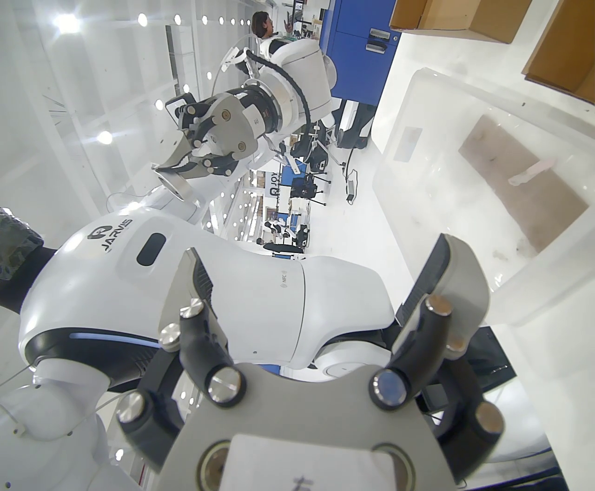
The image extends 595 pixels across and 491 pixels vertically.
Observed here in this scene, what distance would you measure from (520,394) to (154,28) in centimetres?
561.5

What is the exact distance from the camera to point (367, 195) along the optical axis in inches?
85.97

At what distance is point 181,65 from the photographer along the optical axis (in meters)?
4.22

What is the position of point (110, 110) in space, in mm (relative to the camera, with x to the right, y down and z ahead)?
(-2892, -1843, 3030)

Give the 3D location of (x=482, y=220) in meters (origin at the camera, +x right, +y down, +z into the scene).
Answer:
(0.236, -0.020, 0.293)

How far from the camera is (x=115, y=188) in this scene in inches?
134.21

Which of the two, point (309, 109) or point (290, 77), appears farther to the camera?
point (309, 109)

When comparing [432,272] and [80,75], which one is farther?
[80,75]

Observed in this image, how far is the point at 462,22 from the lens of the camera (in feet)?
1.12

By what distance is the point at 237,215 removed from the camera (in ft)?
15.87

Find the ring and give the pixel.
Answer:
(173, 184)

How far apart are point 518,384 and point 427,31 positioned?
21.49 inches

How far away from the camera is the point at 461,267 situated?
8.1 centimetres

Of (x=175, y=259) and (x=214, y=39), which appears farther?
(x=214, y=39)

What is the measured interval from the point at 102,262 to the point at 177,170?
18.9 cm

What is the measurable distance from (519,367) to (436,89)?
37.5cm

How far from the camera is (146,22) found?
321.1cm

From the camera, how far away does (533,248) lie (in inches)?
8.99
